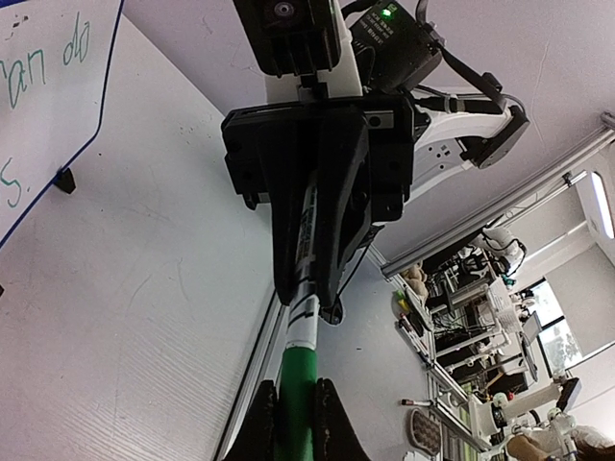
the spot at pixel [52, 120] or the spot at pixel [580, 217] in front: The spot at pixel [52, 120]
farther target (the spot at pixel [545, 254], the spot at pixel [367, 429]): The spot at pixel [545, 254]
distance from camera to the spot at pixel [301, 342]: 9.7 cm
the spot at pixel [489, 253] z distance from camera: 221.5 cm
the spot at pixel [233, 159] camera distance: 16.9 cm
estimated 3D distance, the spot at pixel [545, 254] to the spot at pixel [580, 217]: 73.9 cm
